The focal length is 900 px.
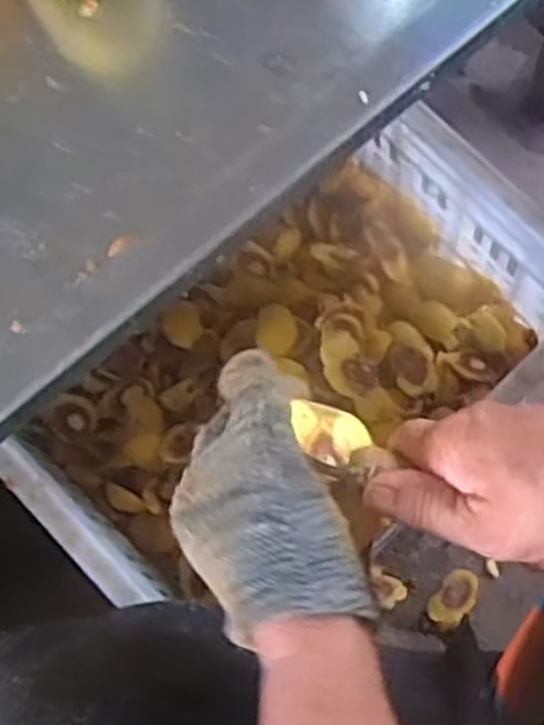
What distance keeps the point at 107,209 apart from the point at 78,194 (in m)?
0.017

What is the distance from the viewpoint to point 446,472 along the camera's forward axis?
33.8 cm

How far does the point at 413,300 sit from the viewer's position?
68.5 cm

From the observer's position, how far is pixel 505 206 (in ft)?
1.893

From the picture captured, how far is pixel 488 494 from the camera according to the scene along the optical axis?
32.0 cm

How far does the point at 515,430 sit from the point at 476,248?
1.162ft

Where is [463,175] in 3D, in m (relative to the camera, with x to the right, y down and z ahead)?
(0.128, -0.121, 0.589)

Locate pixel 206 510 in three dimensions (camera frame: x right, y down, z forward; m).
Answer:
(-0.024, 0.057, 0.342)

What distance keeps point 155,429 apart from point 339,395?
14.3cm

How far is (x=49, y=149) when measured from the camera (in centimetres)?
47.4

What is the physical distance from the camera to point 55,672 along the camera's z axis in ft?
1.373

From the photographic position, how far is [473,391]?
2.091 ft

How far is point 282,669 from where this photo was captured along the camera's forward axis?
12.36 inches

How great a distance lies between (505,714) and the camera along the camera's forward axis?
36.2cm

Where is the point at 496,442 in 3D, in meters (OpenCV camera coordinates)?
(0.084, 0.030, 0.323)

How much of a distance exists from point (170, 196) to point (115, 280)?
8.1cm
